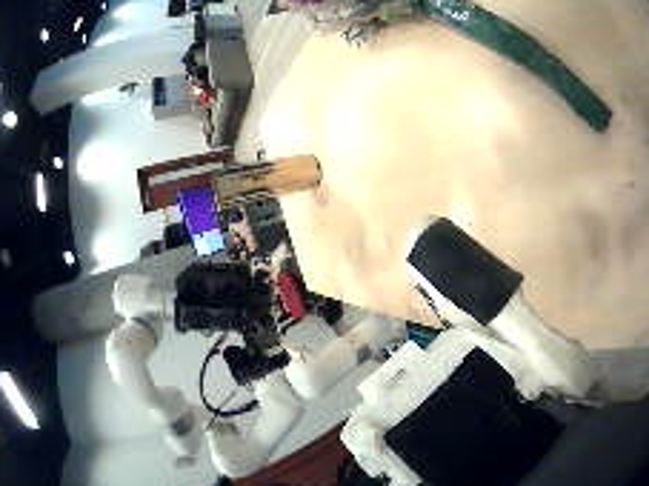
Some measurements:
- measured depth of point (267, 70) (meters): 1.99
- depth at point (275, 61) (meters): 1.81
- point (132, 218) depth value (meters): 3.02
